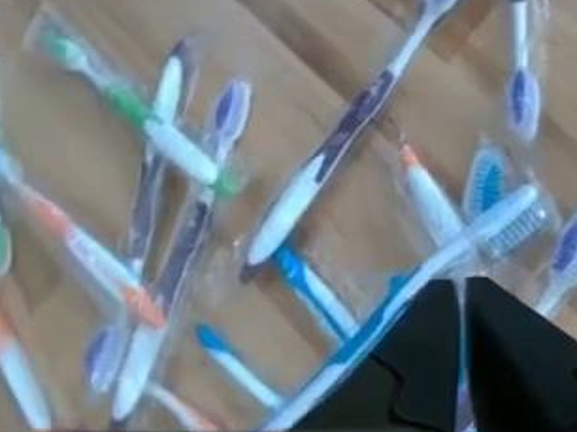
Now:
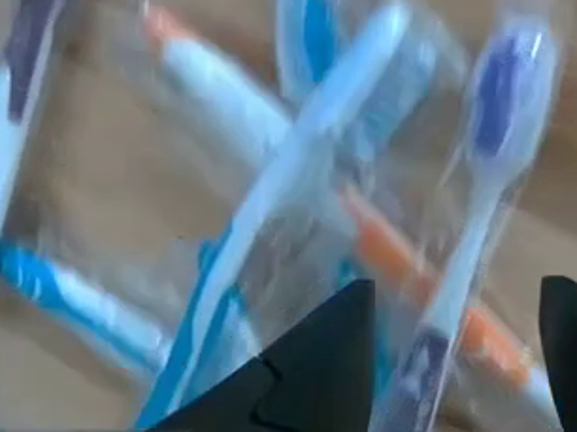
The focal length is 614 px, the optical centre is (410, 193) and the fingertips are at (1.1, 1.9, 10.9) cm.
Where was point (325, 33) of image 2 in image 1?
[494, 187]
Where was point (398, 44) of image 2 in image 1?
[530, 204]
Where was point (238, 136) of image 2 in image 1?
[433, 225]
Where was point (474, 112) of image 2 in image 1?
[557, 248]
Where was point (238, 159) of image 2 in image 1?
[430, 237]
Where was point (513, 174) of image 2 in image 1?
[569, 285]
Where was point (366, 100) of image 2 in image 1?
[506, 226]
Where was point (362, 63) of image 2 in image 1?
[510, 208]
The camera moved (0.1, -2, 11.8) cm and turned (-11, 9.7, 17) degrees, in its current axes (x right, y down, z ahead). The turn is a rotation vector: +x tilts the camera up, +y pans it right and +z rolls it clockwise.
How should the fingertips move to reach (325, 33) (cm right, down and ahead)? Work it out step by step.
Same point in image 1: (494, 187)
Lens distortion: small
Without the rotation = (494, 187) rotated by (11, -9.7, -17) degrees = (368, 60)
Disparity in x = 368 - 325 = 43 px
Pixels from centre = 368 - 410 = -42 px
Depth = (focal length * move right - pixels from centre * move ahead) / disparity = (614 * 0.1 - (-42) * 11.8) / 43 = (61.4 - (-495.6)) / 43 = 557 / 43 = 13.0 cm
Right of the camera = (x - centre x) * depth / focal length = (325 - 410) * 13.0 / 614 = -1.8 cm
Down from the camera = (y - centre y) * depth / focal length = (33 - 193) * 13.0 / 614 = -3.4 cm
From the fingertips = (right, down, depth) - fingertips = (-1.8, -3.4, 13.0) - (1.1, 1.9, 10.9) = (-2.9, -5.3, 2.1) cm
Between the fingers? no
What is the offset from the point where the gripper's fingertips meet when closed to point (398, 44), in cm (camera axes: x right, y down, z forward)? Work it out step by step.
Same point in image 1: (530, 204)
Lens distortion: small, but the point shifts too little to triangulate reliably
Estimated depth ~ 11.6 cm
Right of the camera = (x - centre x) * depth / focal length = (398 - 410) * 11.6 / 614 = -0.2 cm
Down from the camera = (y - centre y) * depth / focal length = (44 - 193) * 11.6 / 614 = -2.8 cm
From the fingertips = (right, down, depth) - fingertips = (-0.2, -2.8, 11.6) - (1.1, 1.9, 10.9) = (-1.3, -4.7, 0.7) cm
Between the fingers? no
